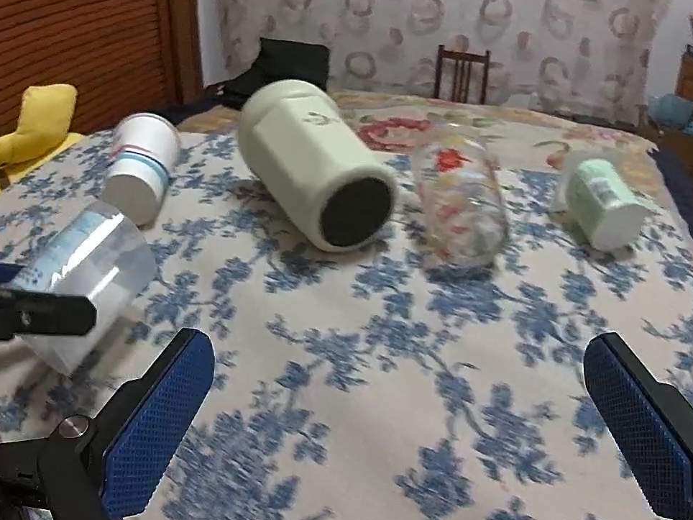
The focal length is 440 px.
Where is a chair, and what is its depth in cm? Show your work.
Location: (463, 75)
Edges: (434, 71), (488, 79)
Span in pixels = √((488 − 434)² + (79 − 71)²) = 55 px
Actual span ≈ 26.4 cm
Depth = focal length × actual span / span in pixels = 440 × 26.4 / 55 = 211.2 cm
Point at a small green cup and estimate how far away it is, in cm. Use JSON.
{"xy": [603, 197], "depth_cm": 30.2}
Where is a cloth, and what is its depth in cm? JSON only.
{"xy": [341, 377], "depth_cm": 21.3}
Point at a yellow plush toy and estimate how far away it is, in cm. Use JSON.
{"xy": [24, 139], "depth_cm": 54.8}
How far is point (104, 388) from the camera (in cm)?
18.6
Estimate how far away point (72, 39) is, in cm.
81.8
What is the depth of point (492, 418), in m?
0.195
